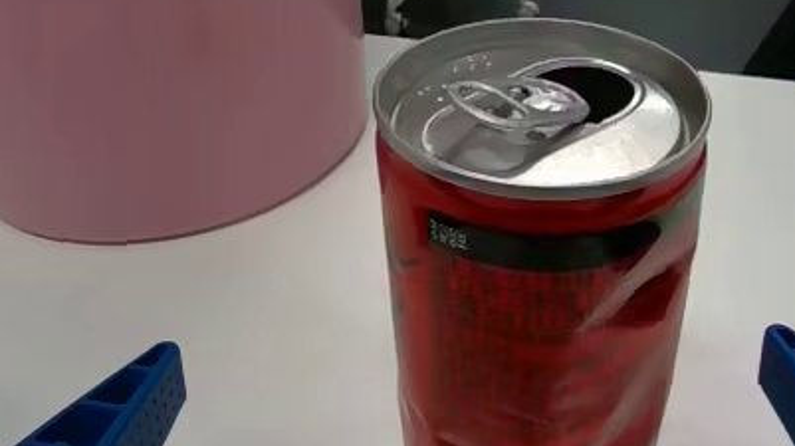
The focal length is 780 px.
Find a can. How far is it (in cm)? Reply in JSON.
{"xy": [540, 230], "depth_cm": 10.4}
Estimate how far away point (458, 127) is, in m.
0.115
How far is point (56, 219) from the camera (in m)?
0.242
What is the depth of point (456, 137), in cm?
11.3
